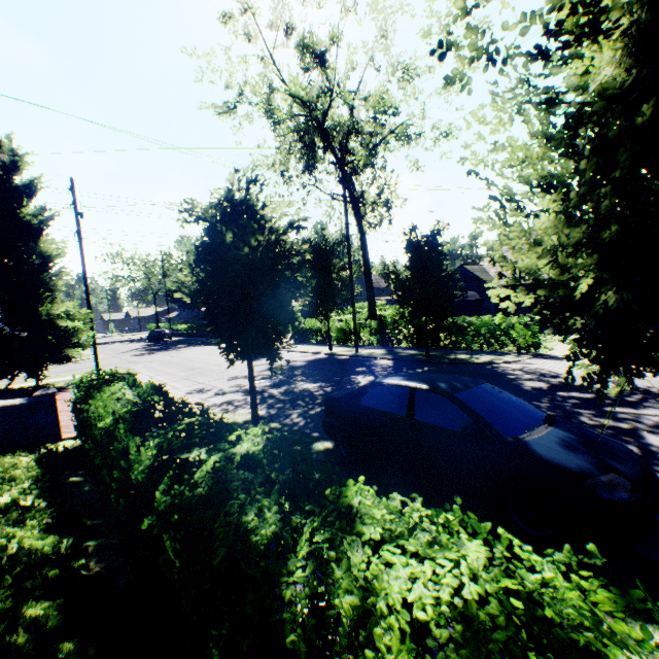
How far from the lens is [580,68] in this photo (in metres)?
2.33

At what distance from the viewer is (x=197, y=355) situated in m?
25.6

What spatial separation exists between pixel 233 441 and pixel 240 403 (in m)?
7.75

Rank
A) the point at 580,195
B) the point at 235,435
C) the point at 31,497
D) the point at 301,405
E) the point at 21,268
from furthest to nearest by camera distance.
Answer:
the point at 21,268
the point at 301,405
the point at 31,497
the point at 235,435
the point at 580,195

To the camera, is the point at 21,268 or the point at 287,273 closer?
the point at 287,273

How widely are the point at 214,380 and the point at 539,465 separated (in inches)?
551

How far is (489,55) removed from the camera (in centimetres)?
246

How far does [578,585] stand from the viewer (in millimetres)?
1427

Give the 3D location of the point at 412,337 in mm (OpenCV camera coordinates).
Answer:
(4905, 457, 19500)

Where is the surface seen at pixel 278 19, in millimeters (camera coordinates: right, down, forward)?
(-2970, -18093, 19203)

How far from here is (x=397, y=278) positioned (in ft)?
50.8

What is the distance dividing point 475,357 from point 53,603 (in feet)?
50.1

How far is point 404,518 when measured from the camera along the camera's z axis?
2006 millimetres

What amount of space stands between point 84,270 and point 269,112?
659 inches

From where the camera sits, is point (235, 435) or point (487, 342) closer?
point (235, 435)

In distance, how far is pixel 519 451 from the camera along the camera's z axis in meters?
4.00

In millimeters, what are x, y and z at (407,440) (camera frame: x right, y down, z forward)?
(1204, 1714, 5102)

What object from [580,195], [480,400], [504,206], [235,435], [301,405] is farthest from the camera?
[301,405]

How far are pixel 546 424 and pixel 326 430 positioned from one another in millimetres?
3755

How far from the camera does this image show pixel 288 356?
21.2 m

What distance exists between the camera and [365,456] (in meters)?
5.87

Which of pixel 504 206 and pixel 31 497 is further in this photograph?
pixel 31 497

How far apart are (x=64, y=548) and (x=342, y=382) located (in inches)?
379
